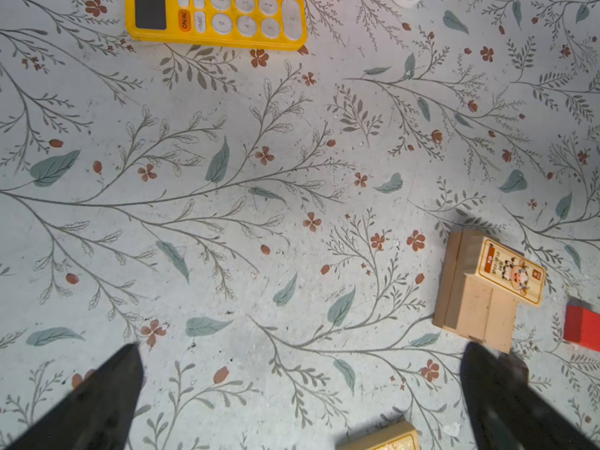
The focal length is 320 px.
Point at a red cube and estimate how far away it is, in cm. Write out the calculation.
Pixel: (585, 324)
Edge pixels: (581, 345), (593, 312)
Size in pixels = sqrt((593 - 581)^2 + (345 - 312)^2) = 35 px
True size: about 3.0 cm
Depth = focal length * true size / size in pixels = 320 * 3.0 / 35 = 27.4 cm
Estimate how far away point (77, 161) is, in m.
0.227
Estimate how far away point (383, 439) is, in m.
0.231
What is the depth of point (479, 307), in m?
0.247
